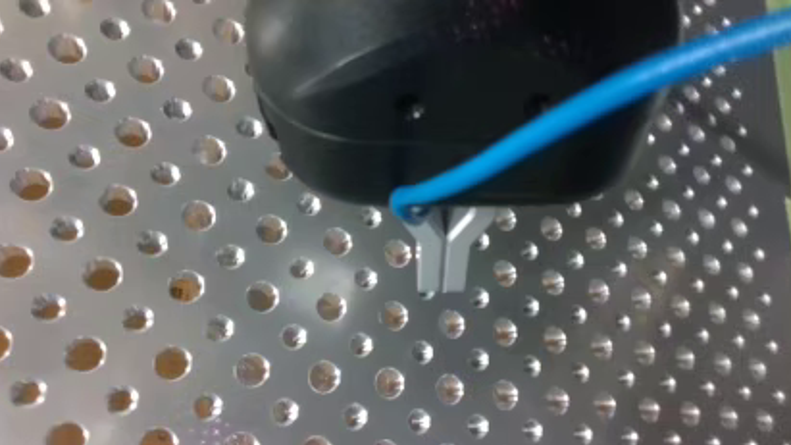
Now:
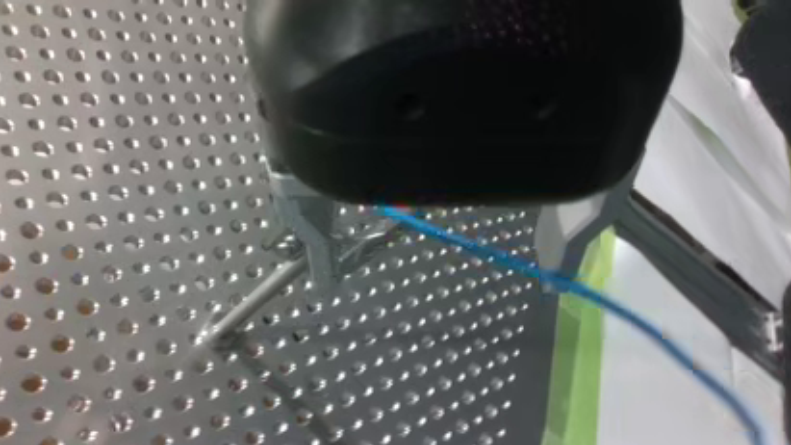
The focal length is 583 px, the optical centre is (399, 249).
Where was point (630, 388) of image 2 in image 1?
out of view
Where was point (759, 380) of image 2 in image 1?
out of view
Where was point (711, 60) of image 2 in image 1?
out of view
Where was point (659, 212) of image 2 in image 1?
out of view
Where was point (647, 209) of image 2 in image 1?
out of view
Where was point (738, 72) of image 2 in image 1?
out of view
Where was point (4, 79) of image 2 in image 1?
out of view
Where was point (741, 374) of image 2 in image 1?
out of view
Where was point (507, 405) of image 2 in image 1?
out of view
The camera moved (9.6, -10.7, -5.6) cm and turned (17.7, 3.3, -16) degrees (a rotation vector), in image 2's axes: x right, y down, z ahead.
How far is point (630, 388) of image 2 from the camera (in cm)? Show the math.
In image 1: out of view, so can't triangulate
Estimated depth ≈ 47.2 cm
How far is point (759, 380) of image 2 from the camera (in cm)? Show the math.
In image 1: out of view, so can't triangulate
Estimated depth ≈ 59.5 cm
